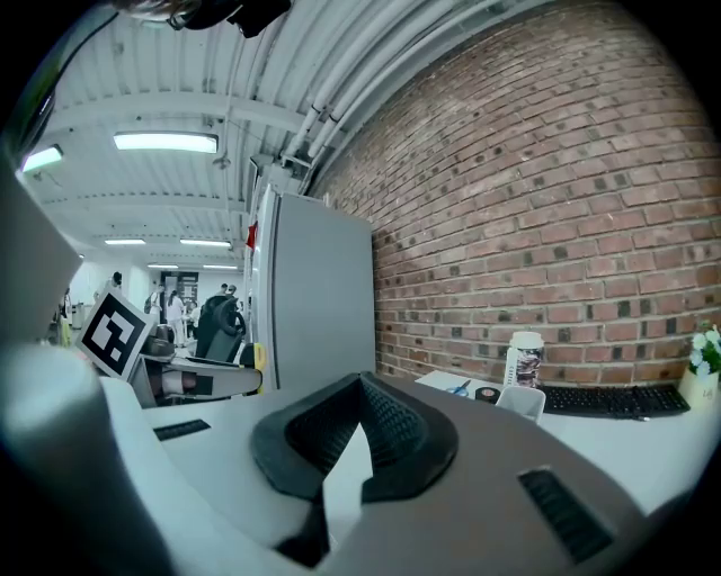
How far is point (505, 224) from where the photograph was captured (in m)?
0.434

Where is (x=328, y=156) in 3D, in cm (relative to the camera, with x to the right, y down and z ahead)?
(-37.0, -149.4, 161.8)

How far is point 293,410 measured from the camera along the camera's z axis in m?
0.062

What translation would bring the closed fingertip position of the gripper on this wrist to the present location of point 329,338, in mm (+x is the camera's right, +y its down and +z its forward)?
(-125, 150, 582)

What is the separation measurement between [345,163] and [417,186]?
937 mm

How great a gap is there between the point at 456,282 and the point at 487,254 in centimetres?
14.7

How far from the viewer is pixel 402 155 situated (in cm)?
77.8

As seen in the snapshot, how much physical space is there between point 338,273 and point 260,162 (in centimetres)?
187.2

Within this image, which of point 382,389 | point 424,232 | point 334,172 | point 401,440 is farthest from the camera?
point 334,172

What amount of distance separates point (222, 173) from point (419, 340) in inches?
121.05

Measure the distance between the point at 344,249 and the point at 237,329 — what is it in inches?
25.89

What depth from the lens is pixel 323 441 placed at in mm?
69

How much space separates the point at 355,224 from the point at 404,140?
1.913 feet

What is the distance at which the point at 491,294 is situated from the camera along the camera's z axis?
1.567 ft

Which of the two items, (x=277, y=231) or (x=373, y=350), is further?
(x=373, y=350)

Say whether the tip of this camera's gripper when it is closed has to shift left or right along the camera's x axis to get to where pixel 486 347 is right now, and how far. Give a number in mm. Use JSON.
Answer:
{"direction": "right", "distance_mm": 425}

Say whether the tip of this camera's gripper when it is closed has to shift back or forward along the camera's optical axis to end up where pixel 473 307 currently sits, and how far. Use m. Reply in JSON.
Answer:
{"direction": "forward", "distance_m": 0.420}

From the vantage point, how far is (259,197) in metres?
1.129

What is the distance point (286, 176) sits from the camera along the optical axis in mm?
1666

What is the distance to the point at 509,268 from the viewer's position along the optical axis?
431 millimetres

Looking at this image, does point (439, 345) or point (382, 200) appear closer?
point (439, 345)

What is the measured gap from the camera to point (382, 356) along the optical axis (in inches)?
34.92

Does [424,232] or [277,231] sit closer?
[277,231]

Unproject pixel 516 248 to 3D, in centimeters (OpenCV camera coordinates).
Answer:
(47.9, -12.8, 41.1)

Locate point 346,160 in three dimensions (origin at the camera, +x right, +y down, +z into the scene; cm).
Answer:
(-13.0, -113.0, 127.8)

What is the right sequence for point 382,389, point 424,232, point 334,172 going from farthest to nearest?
point 334,172 → point 424,232 → point 382,389

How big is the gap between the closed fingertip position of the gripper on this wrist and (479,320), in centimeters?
57.5
